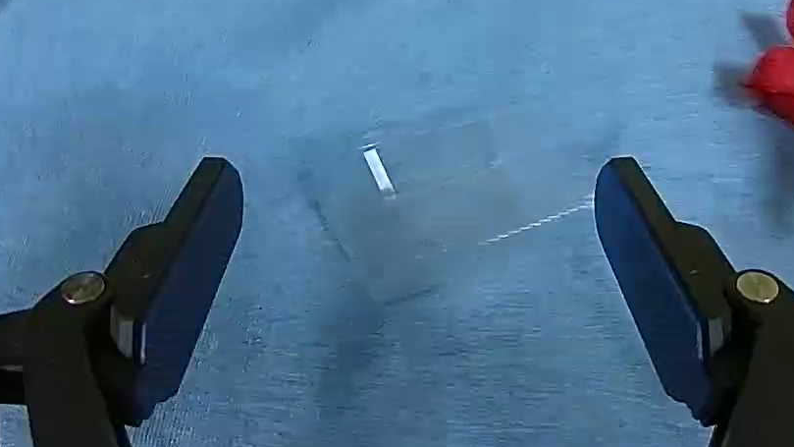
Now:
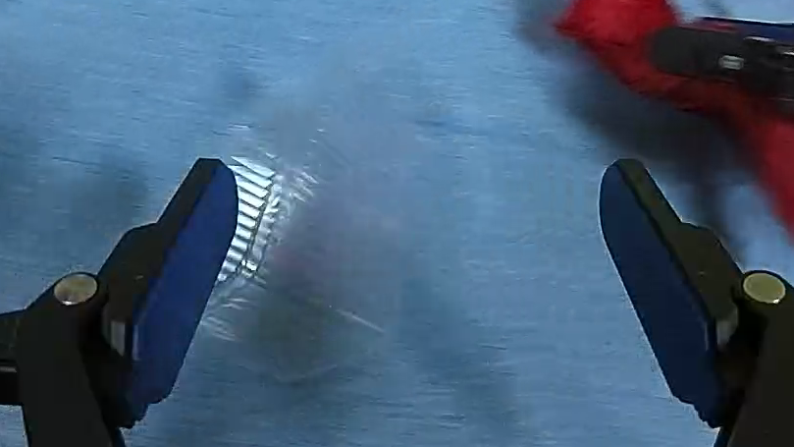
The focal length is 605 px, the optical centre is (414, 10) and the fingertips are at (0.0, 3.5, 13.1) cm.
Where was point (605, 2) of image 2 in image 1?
[781, 62]
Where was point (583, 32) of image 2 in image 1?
[763, 91]
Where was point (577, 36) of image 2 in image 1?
[759, 95]
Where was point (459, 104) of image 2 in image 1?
[653, 157]
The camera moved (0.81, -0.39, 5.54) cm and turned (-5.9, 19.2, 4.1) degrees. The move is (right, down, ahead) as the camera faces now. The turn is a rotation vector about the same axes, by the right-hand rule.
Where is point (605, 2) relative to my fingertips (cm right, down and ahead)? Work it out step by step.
In image 1: (781, 62)
Lens distortion: too large to triangulate
Depth ≈ 23.5 cm
Right of the camera ≈ 7.7 cm
Down from the camera ≈ -0.3 cm
From the fingertips = (right, down, depth) − fingertips = (7.7, -0.3, 23.5) − (0.0, 3.5, 13.1) = (7.7, -3.8, 10.4) cm
Between the fingers? no
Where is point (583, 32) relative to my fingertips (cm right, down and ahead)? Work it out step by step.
In image 1: (763, 91)
Lens distortion: too large to triangulate
Depth ≈ 23.7 cm
Right of the camera ≈ 6.8 cm
Down from the camera ≈ 0.9 cm
From the fingertips = (right, down, depth) − fingertips = (6.8, 0.9, 23.7) − (0.0, 3.5, 13.1) = (6.8, -2.6, 10.6) cm
Between the fingers? no
